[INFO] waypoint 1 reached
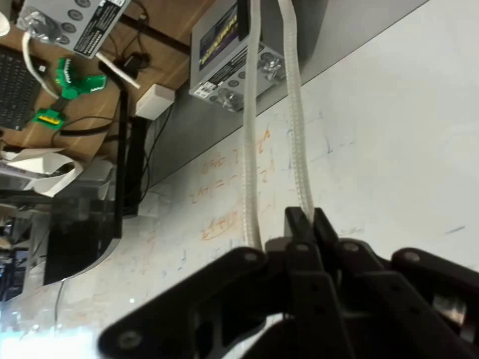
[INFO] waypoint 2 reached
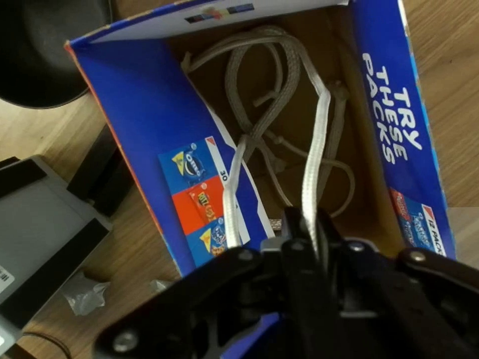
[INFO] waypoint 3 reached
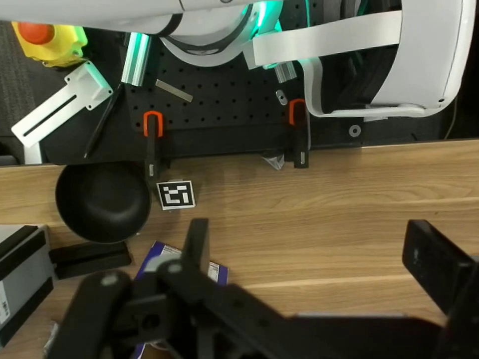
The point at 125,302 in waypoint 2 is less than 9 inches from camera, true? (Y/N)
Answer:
N
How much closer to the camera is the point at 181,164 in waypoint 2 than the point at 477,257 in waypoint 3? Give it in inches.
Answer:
21.1 inches
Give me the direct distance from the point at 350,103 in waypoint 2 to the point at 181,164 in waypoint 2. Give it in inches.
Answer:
9.5 inches
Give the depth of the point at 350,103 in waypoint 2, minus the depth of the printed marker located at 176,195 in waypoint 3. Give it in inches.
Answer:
-12.5 inches
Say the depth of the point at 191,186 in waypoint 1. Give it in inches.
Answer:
43.9 inches
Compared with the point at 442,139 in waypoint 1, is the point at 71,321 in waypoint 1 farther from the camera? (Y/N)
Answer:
Y
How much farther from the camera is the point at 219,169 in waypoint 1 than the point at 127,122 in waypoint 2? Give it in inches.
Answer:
31.6 inches
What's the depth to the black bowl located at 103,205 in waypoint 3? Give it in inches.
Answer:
28.7 inches
